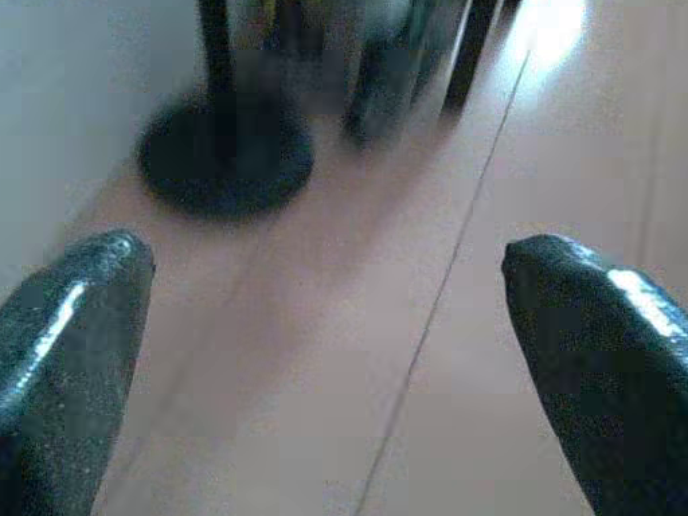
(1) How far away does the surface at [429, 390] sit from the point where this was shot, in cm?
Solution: 75.0 cm
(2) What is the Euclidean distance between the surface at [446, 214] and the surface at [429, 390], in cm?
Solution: 28.1 cm
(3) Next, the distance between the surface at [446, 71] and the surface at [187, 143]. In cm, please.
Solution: 49.0 cm
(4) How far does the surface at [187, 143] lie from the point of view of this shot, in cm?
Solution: 86.3 cm
